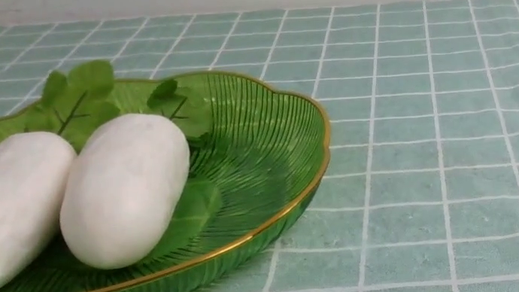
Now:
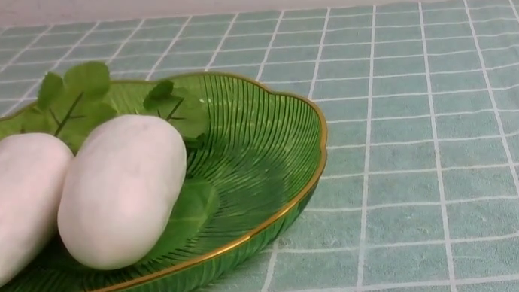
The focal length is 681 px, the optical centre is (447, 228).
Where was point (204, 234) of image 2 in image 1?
[207, 233]
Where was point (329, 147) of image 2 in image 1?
[332, 147]
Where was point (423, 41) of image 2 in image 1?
[426, 40]
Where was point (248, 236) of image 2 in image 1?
[250, 236]
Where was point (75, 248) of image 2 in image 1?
[77, 247]
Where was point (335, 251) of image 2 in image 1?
[337, 251]
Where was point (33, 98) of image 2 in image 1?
[37, 96]
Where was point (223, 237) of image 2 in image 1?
[225, 236]
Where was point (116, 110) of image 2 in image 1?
[120, 109]
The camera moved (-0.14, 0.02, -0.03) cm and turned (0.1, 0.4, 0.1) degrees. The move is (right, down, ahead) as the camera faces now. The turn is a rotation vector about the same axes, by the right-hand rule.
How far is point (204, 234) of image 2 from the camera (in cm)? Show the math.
In image 1: (207, 233)
Lens distortion: small
With the camera's turn undone = (207, 233) rotated by (-0.1, -0.4, -0.1) degrees = (202, 235)
Disparity in x = 202 - 204 = -2 px, too small to triangulate
Depth ≈ 39.9 cm
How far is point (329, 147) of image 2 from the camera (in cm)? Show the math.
In image 1: (332, 147)
Lens distortion: small
With the camera's turn undone = (332, 147) rotated by (-0.1, -0.4, -0.1) degrees = (327, 148)
Disparity in x = 327 - 329 = -2 px, too small to triangulate
Depth ≈ 48.3 cm
